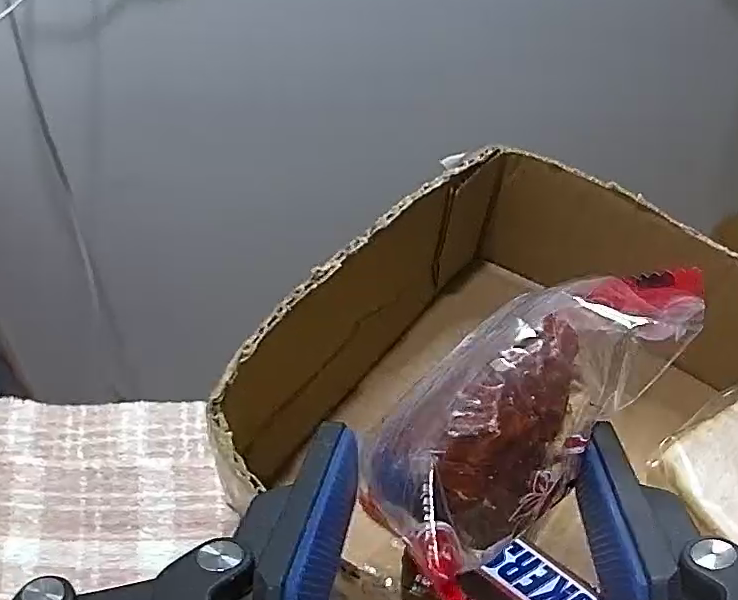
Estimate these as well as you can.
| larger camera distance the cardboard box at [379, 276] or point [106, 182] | point [106, 182] |
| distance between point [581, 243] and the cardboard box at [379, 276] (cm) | 9.0 |
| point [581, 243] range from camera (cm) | 23.7 |
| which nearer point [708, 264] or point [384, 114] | point [708, 264] |
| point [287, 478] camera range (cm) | 19.3 |
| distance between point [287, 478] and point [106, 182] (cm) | 49.1 |
